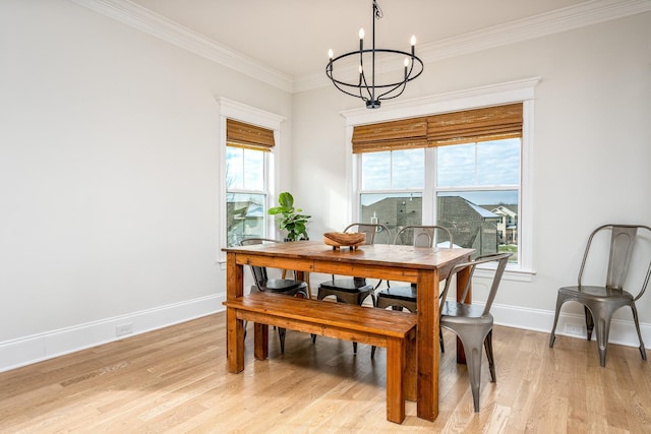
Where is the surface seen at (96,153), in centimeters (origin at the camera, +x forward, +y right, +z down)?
(321, -191, -52)

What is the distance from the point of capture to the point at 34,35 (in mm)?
2848

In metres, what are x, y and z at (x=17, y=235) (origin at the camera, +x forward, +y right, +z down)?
(2.78, -2.22, 0.13)

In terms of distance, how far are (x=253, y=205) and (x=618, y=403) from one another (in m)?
3.93

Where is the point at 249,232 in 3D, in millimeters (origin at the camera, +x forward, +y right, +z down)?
(4852, -952, 192)

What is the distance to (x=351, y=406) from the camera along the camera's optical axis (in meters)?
2.22

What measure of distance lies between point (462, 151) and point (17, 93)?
3.93m

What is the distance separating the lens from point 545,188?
11.9ft

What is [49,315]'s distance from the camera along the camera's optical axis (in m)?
2.95

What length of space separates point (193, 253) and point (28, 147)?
1.72m

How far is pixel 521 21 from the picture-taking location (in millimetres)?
3633

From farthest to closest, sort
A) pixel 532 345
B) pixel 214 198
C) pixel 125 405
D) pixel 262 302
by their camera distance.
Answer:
pixel 214 198
pixel 532 345
pixel 262 302
pixel 125 405

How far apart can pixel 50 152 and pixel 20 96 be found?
0.43 m

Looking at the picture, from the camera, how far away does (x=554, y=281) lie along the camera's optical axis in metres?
3.60

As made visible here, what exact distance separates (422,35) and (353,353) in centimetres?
315

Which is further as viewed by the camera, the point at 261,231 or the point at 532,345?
the point at 261,231

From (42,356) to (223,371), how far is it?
1418mm

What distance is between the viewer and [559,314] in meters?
3.55

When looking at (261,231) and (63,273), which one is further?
(261,231)

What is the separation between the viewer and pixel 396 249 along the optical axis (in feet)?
9.57

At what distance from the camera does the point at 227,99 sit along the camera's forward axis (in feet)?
14.2

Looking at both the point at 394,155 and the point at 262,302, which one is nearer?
the point at 262,302

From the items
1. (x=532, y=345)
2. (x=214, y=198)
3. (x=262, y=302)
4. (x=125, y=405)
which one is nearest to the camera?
(x=125, y=405)
